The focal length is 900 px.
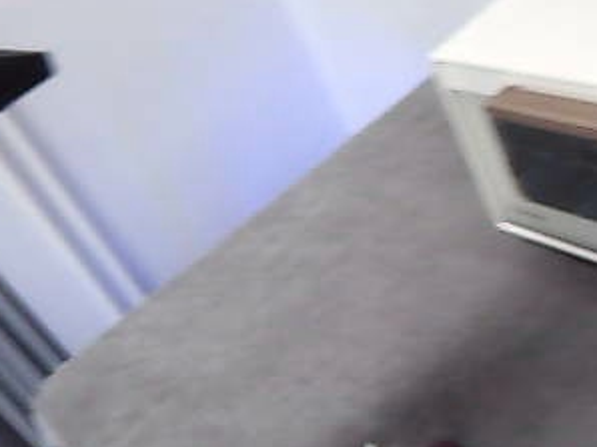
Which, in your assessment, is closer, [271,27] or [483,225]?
[483,225]

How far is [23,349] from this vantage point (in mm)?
1602

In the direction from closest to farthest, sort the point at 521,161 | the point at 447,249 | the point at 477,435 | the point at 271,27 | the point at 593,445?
the point at 593,445
the point at 477,435
the point at 521,161
the point at 447,249
the point at 271,27

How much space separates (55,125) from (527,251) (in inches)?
38.38

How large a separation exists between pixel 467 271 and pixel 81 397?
15.91 inches

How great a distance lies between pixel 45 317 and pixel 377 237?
894 millimetres

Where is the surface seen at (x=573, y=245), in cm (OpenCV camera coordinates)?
(22.3, 1.7, 72.0)

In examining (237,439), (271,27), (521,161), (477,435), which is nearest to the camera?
(477,435)

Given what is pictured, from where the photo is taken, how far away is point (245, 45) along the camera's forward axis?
1.632 m

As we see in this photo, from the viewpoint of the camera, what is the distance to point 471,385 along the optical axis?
0.689 metres

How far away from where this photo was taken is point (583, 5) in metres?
0.652

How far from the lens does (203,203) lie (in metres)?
1.688

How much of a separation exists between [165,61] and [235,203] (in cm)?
29.0

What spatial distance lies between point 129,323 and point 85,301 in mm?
691

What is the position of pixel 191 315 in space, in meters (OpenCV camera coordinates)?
(-0.110, 0.095, 0.937)

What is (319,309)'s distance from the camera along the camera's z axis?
0.849 meters

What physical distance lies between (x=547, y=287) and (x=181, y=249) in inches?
41.16

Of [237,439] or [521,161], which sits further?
[237,439]

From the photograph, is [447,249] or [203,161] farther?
[203,161]

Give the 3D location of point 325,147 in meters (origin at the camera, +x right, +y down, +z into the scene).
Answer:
(0.053, -0.146, 1.761)

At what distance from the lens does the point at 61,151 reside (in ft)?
5.080

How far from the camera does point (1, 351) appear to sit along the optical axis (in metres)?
1.573

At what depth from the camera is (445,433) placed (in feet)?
2.171
